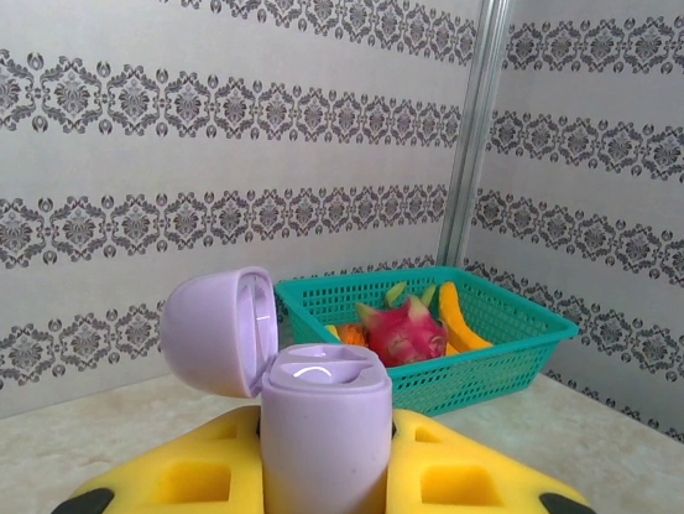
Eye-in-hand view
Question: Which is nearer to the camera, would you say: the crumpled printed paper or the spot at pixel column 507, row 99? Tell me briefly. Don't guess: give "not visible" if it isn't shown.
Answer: not visible

Question: Is the lid farther from the camera than the spot at pixel column 219, row 25? Reply YES or NO. Don't guess: give "not visible" if it isn't shown.
Answer: NO

Question: Camera distance of the purple charging case? Use a full sentence. Don't guess: give "not visible" if it isn't shown.
Answer: The range from the camera to the purple charging case is 2.6 in.

Question: Depth of the spot at pixel column 679, row 427 from the viewer? Use a full sentence.
Answer: Seen from the camera, the spot at pixel column 679, row 427 lies at a depth of 27.0 in.

